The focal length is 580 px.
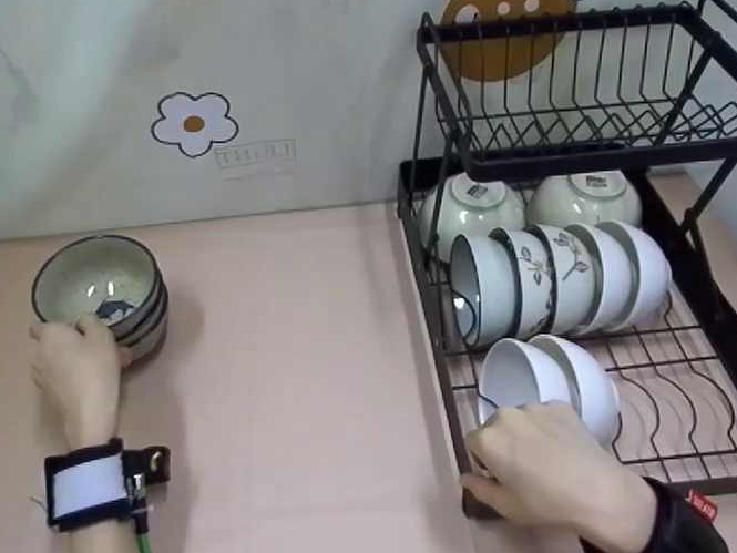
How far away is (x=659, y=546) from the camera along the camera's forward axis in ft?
1.12

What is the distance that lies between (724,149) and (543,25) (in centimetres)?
19.2

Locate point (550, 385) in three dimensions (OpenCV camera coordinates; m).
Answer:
(0.144, 0.087, 0.467)

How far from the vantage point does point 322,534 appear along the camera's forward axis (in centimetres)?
49.6

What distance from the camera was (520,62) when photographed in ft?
2.16

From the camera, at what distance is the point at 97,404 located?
1.415 ft

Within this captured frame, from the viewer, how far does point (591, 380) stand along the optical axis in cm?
47.6

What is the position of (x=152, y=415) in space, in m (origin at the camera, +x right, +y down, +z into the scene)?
(-0.215, 0.138, 0.564)

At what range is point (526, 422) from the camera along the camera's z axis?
393mm

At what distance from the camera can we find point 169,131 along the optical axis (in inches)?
23.51

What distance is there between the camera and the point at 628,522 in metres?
0.35

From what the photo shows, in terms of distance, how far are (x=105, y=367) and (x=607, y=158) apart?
41.8 centimetres

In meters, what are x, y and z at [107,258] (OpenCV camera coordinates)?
(-0.266, -0.019, 0.574)

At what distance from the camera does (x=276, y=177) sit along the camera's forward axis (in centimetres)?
68.6

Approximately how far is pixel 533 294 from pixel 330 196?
0.30 metres
